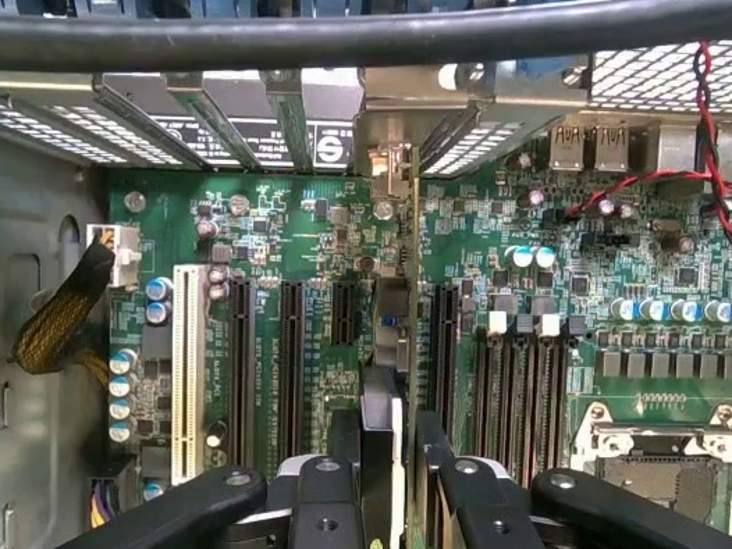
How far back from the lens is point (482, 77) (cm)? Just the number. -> 11.5
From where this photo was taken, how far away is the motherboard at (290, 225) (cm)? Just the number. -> 22.1
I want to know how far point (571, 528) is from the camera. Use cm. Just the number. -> 9.7
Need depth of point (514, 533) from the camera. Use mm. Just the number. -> 85
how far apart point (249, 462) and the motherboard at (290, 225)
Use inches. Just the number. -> 3.8
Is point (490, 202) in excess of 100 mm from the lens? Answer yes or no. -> yes
